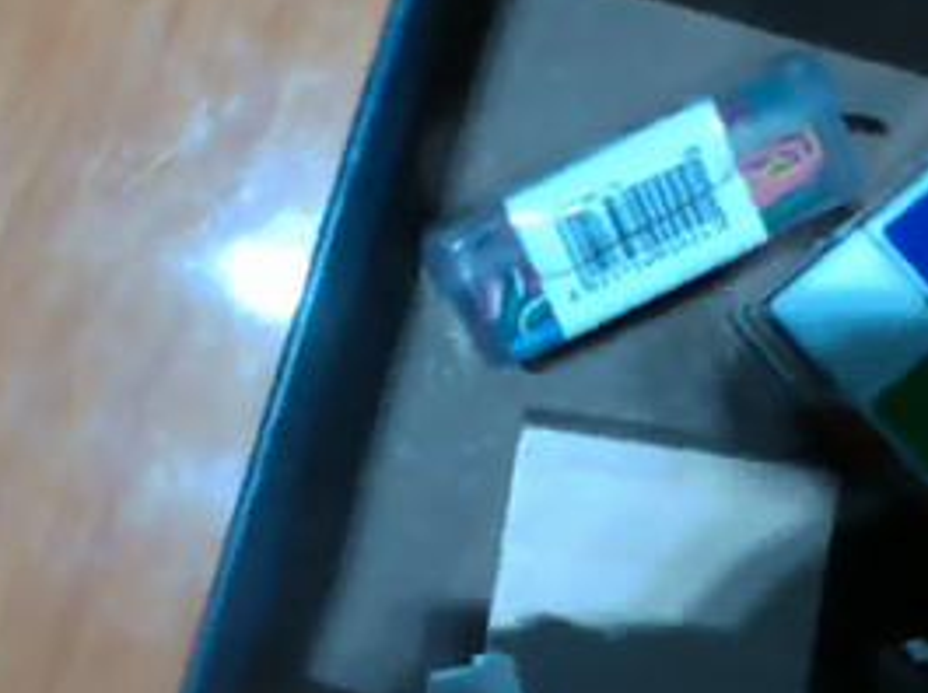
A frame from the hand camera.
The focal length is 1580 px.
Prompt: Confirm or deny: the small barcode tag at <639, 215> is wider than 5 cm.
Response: No.

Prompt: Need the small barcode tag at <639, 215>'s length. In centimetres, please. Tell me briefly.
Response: It comes to about 3.5 cm.

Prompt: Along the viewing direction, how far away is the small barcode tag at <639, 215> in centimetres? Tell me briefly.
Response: I'd say 25.5 cm.

